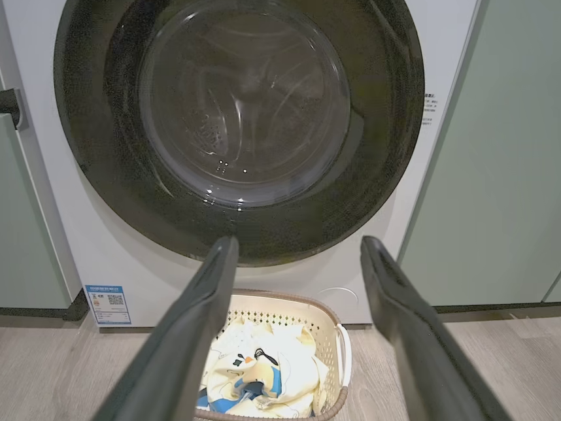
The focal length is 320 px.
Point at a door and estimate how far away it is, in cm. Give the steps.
Location: (99, 167)
Edge pixels: (59, 118), (422, 118)
Apparent span = 422 - 59 = 363 px
True span ~ 47.5 cm
Distance from the camera = focal length * true span / apparent span = 320 * 47.5 / 363 = 41.9 cm
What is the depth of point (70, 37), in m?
0.356
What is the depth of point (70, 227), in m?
0.522
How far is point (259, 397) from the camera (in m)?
0.471
